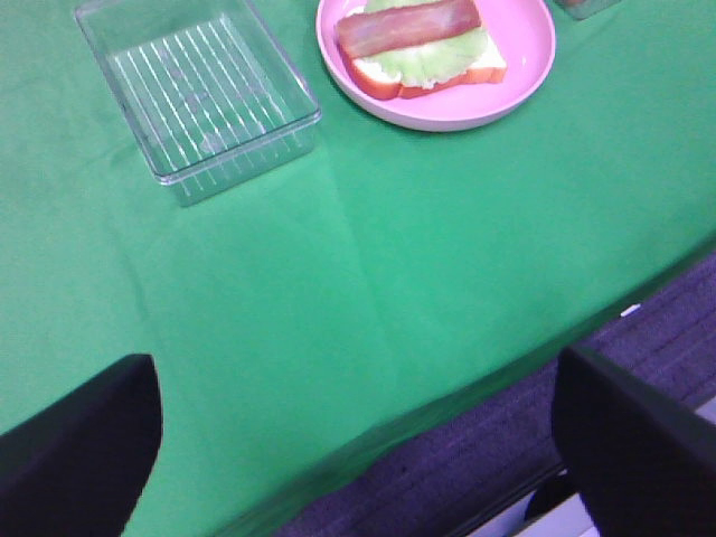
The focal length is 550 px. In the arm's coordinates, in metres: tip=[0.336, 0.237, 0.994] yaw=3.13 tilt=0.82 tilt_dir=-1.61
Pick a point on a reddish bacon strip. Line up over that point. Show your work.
Reddish bacon strip: at (366, 34)
Where the gripper would land: (331, 477)
Offset right in the image ≈ 0.021 m
Offset up in the image ≈ 0.352 m
Image right, in the arm's axes = (cos(yaw), sin(yaw)) = (cos(3.13), sin(3.13)) = (-1.000, 0.012)
Image up, in the arm's axes = (-sin(yaw), cos(yaw)) = (-0.012, -1.000)
Move = offset right × image right + offset up × image up = 0.021 × (-1.000, 0.012) + 0.352 × (-0.012, -1.000) = (-0.025, -0.352) m
Target = tip + move = (0.336, 0.237) + (-0.025, -0.352) = (0.311, -0.115) m
Distance to move = √((-0.025)² + (-0.352)²) = 0.353 m
Lined up already (within 0.02 m)? 0.353 ≥ 0.02, so no
